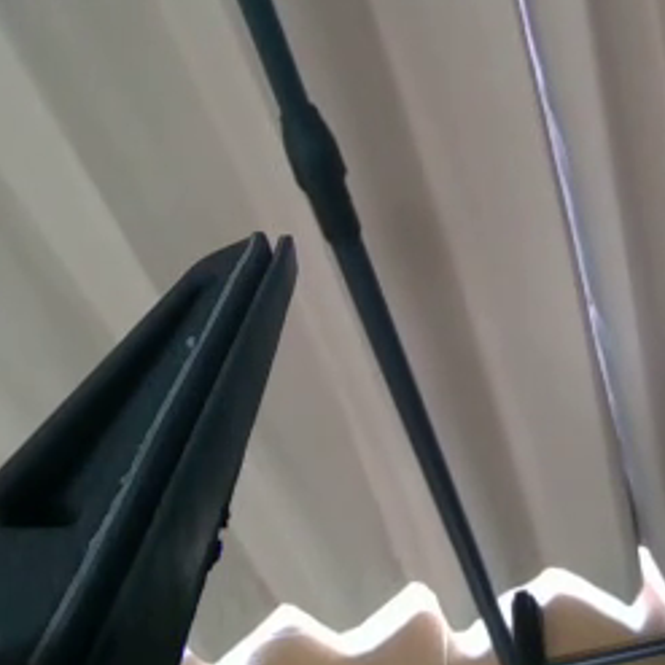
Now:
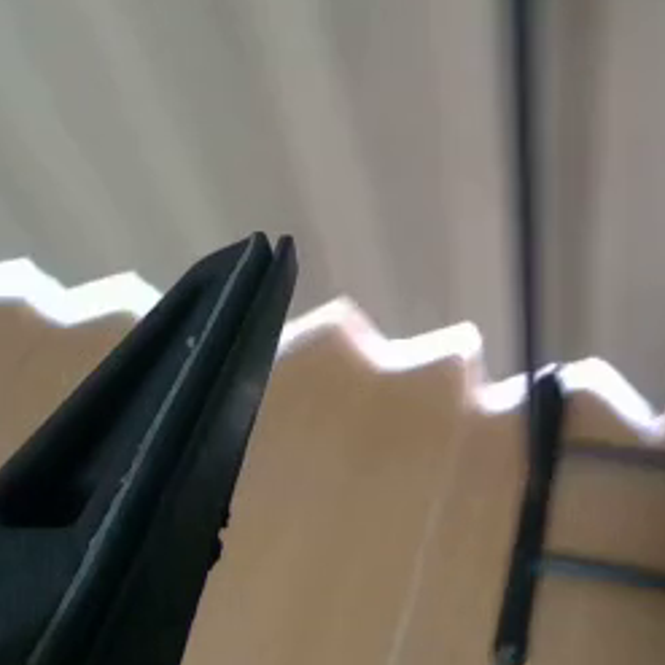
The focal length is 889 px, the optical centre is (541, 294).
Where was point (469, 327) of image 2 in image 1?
[417, 586]
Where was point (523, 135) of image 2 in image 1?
[402, 395]
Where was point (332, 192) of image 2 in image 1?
[247, 493]
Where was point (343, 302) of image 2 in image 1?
[292, 609]
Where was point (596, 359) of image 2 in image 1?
[552, 569]
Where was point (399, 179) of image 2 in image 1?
[308, 460]
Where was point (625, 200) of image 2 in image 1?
[527, 411]
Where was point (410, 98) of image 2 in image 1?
[295, 384]
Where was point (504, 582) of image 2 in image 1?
out of view
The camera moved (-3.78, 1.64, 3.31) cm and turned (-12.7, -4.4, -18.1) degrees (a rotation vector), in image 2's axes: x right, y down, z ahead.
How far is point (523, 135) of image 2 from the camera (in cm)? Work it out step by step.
Same point in image 1: (402, 395)
Lens distortion: small
Corrected for the turn = (402, 395) rotated by (12.7, 4.4, 18.1) degrees = (477, 163)
Shift in x = 477 - 523 = -46 px
Pixels from centre = 477 - 541 = -64 px
Depth = (focal length * move right - pixels from centre * move ahead) / shift = (889 * (-3.78) - (-64) * 3.31) / (-46) = (-3360.42 - (-211.84)) / (-46) = -3148.58 / (-46) = 68.4 cm
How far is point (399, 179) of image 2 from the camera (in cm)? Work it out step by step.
Same point in image 1: (308, 460)
Lens distortion: small
Corrected for the turn = (308, 460) rotated by (12.7, 4.4, 18.1) degrees = (372, 195)
Shift in x = 372 - 399 = -27 px
Pixels from centre = 372 - 541 = -169 px
Depth = (focal length * move right - pixels from centre * move ahead) / shift = (889 * (-3.78) - (-169) * 3.31) / (-27) = (-3360.42 - (-559.39)) / (-27) = -2801.03 / (-27) = 103.7 cm
